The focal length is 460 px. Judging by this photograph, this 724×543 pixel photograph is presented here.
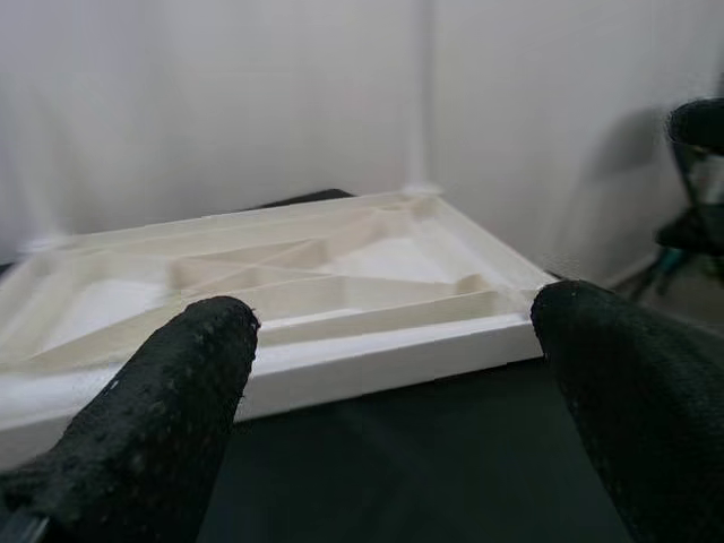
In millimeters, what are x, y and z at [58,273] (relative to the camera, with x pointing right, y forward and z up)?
(-277, 405, 7)

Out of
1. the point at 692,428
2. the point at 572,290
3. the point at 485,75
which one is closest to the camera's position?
the point at 692,428

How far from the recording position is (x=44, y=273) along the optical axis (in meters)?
0.403

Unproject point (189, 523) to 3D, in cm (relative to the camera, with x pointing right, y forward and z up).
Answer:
(-2.7, 6.8, -3.6)

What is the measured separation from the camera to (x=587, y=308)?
8.3 centimetres

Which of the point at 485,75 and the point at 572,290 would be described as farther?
the point at 485,75

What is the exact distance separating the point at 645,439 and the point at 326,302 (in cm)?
30.2

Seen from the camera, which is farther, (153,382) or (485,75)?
(485,75)

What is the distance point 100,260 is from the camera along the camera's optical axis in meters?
0.428

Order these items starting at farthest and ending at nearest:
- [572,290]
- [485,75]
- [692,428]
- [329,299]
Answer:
1. [485,75]
2. [329,299]
3. [572,290]
4. [692,428]

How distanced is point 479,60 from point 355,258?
0.561 metres

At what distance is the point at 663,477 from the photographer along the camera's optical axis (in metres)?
0.063

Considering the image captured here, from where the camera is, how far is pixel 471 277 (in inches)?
15.07

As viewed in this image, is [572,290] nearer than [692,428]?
No

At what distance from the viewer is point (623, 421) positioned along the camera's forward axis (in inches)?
2.77

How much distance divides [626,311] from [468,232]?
0.387 metres

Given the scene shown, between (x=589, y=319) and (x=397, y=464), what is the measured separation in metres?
0.198

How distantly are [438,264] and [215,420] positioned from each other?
372 mm

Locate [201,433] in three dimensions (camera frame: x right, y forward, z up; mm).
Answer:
(-26, 71, -24)

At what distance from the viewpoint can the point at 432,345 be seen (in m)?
0.291

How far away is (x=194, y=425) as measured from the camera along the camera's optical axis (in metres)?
0.068

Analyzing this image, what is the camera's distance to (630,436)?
69 mm

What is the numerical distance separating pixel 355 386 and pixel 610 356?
0.740 ft
